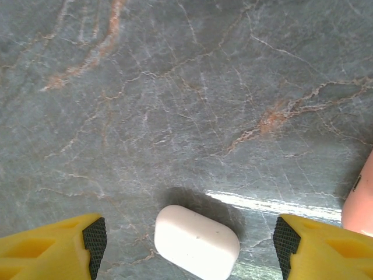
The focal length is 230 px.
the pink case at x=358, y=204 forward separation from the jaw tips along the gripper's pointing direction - 11 millimeters.
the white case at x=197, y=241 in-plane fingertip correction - Right by 5 millimeters / down by 50 millimeters.
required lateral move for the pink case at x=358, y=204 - Right.
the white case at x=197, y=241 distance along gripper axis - 33 millimeters.
